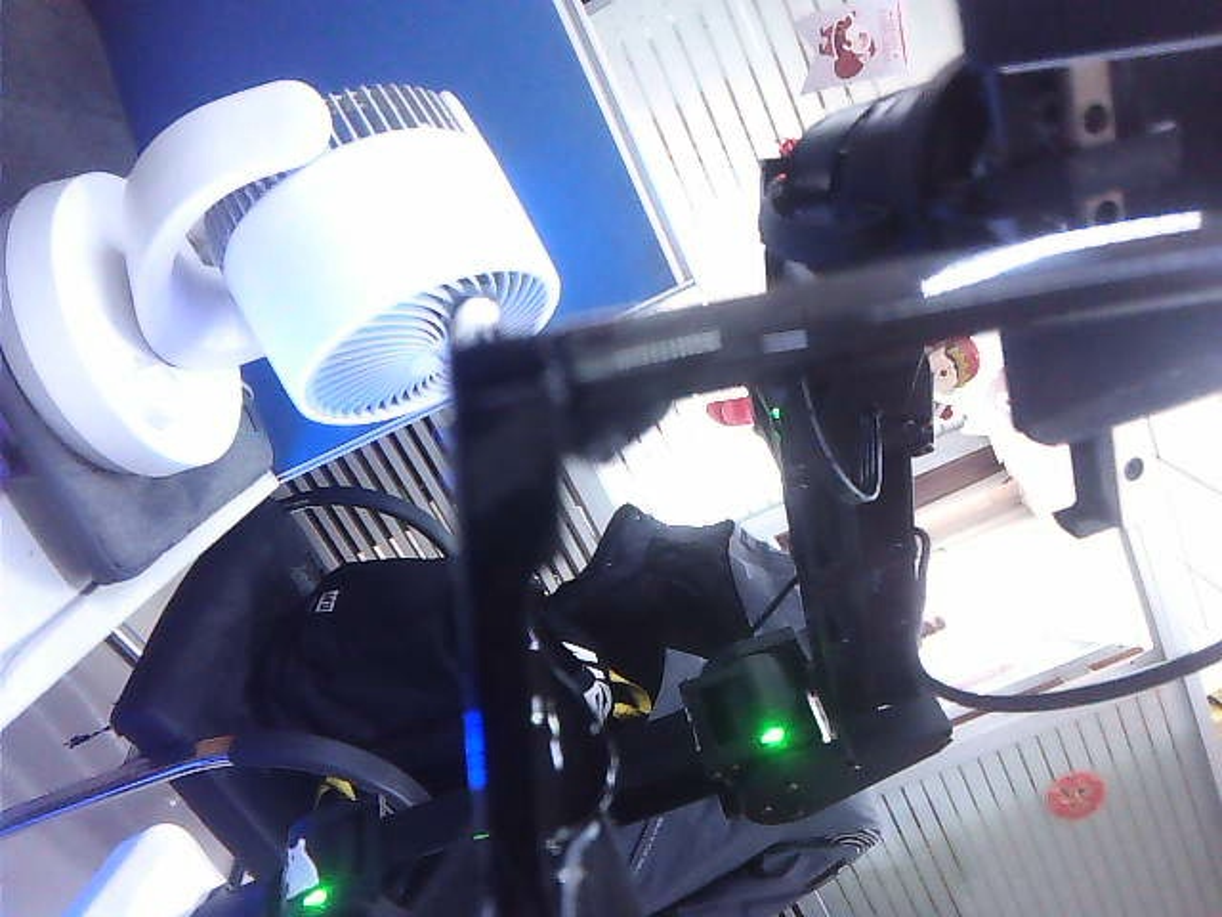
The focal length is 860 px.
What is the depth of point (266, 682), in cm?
114.6
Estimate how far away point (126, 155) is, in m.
0.706
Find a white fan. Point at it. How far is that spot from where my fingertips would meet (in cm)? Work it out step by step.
Where the fingertips would meet: pixel (542, 808), depth ≈ 9.5 cm
White fan: pixel (363, 211), depth ≈ 50.0 cm
Forward = object depth − fingertip depth = 50.0 − 9.5 = 40.5 cm
Right of the fingertips ≈ -14.2 cm
Down from the fingertips ≈ -18.2 cm
Straight-line distance = √(forward² + right² + down²) = √(40.5² + (-14.2)² + (-18.2)²) = 46.6 cm
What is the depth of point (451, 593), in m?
1.219
